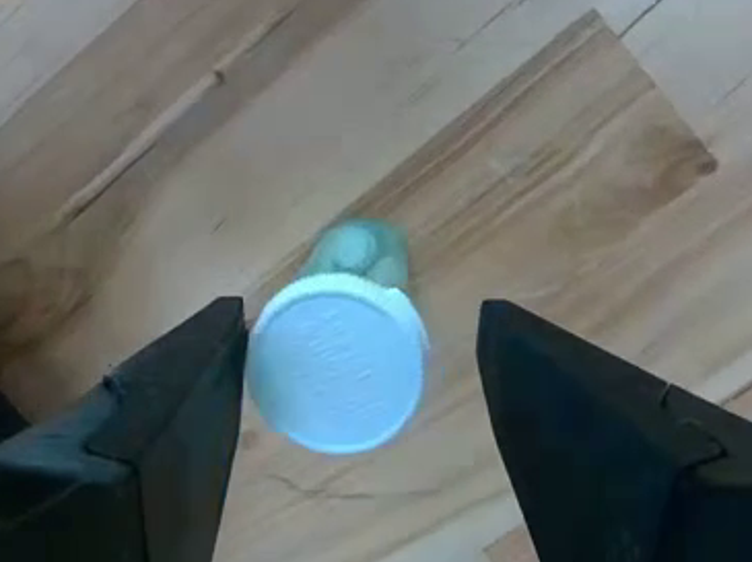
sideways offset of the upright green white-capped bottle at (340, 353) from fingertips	6 mm left
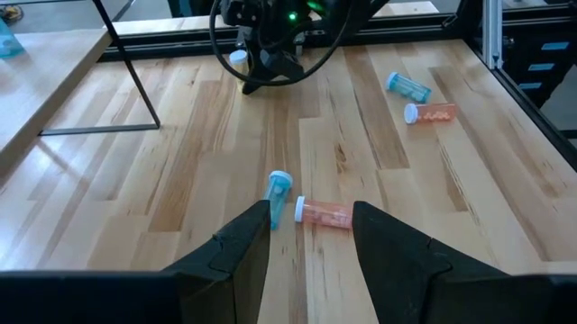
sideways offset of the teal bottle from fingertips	21 mm left
